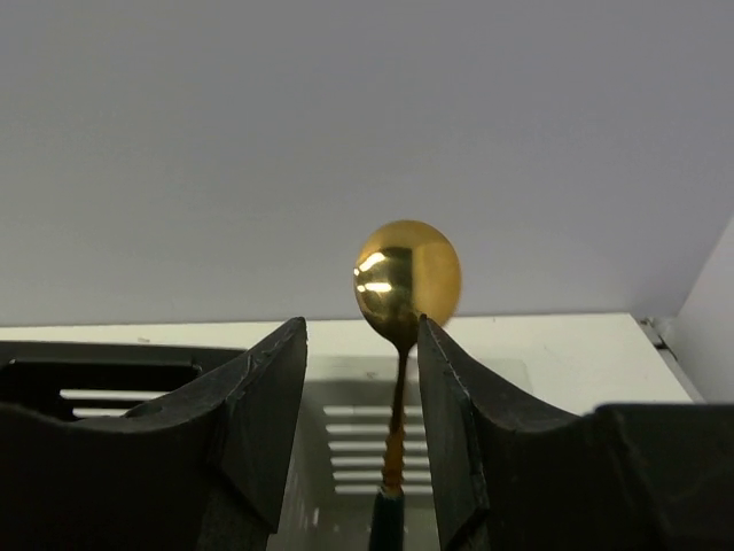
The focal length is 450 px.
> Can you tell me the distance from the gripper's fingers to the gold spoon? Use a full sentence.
From the fingertips, the distance to the gold spoon comes to 1.0 inches.
